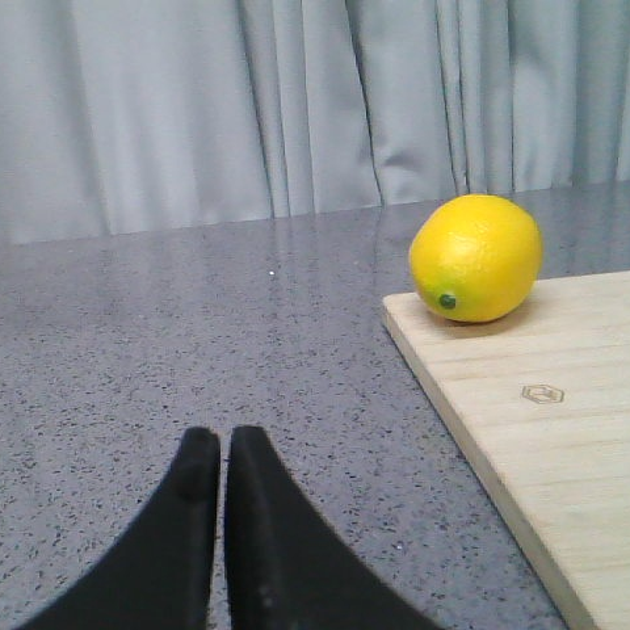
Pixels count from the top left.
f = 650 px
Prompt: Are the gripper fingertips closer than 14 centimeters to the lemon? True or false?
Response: False.

